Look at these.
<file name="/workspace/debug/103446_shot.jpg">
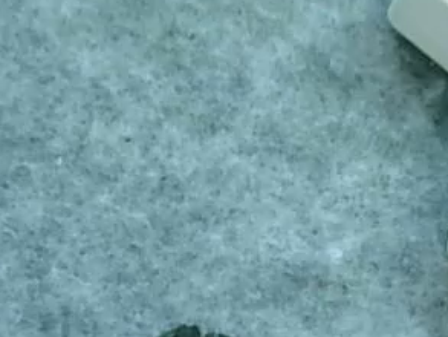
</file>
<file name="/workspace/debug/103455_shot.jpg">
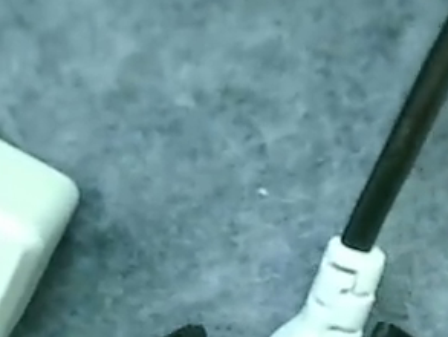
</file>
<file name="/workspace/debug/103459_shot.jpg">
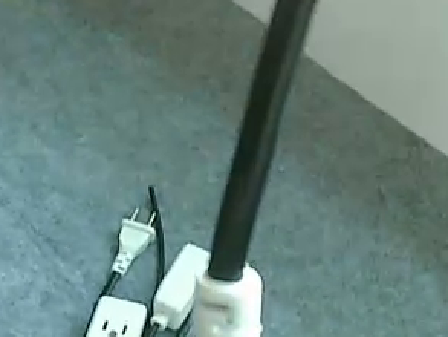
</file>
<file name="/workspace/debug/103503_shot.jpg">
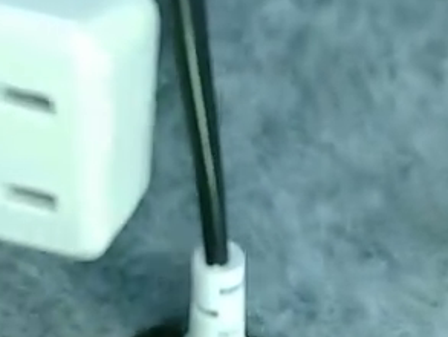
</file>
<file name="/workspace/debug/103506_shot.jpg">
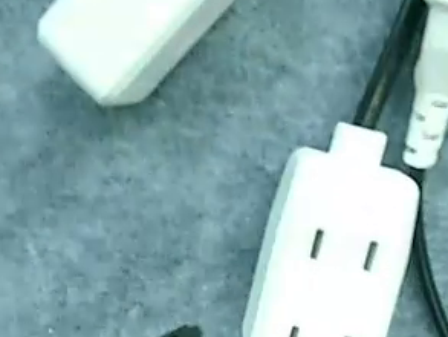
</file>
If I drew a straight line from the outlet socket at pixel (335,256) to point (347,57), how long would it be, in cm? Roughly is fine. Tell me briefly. My estimate is 5 cm.
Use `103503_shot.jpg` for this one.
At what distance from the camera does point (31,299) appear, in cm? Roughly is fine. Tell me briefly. I'd estimate 12 cm.
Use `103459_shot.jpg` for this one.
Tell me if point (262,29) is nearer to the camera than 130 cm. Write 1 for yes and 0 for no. 1
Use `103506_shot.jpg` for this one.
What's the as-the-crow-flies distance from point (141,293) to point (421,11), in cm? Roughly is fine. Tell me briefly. roughly 10 cm
